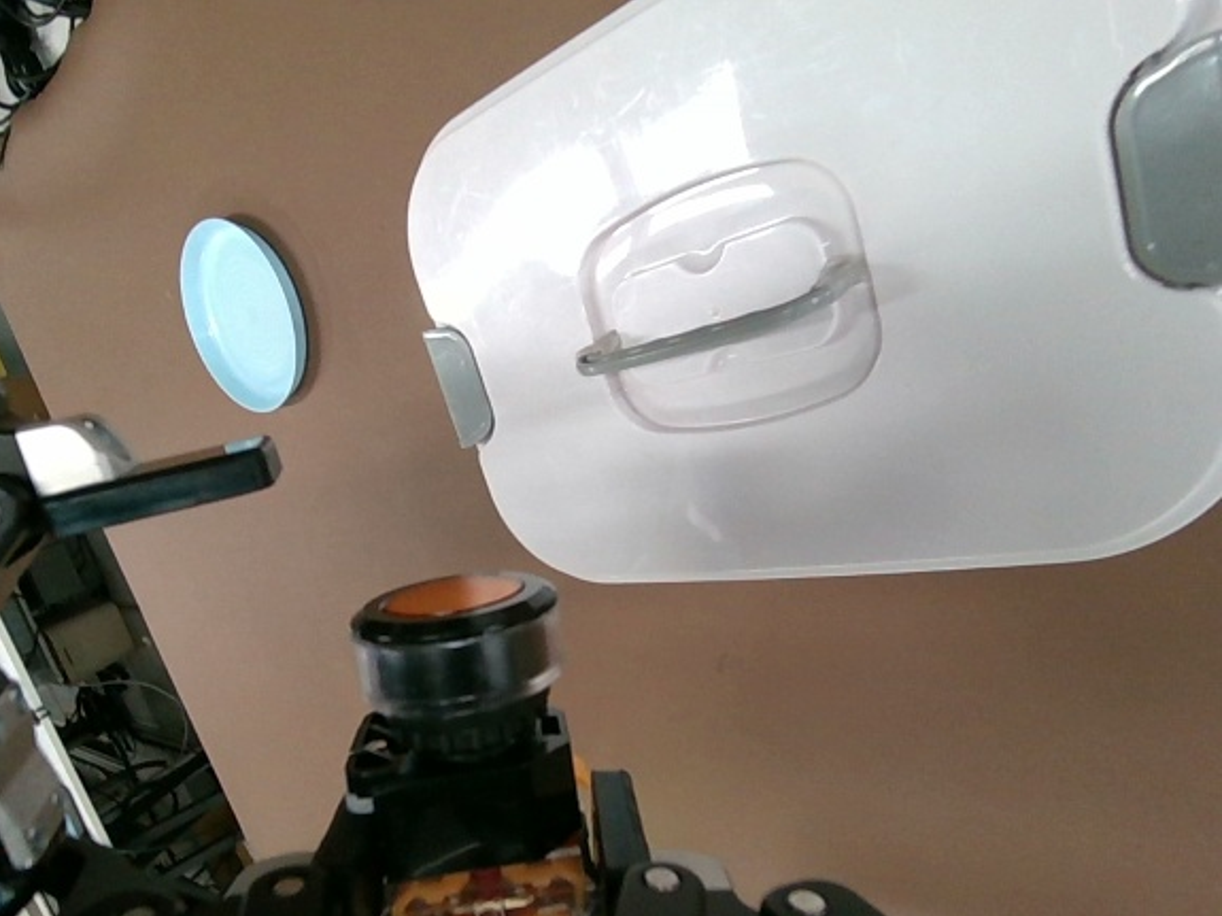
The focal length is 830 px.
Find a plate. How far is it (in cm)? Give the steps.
Location: (241, 307)
Edge pixels: (212, 219), (275, 409)
Apparent size = √((275 − 212)² + (409 − 219)²) = 200 px
True size ≈ 18.6 cm
Distance from the camera = focal length × true size / apparent size = 830 × 18.6 / 200 = 77.2 cm
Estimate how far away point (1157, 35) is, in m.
0.222
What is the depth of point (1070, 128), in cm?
24.0
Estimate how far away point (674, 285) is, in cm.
34.1
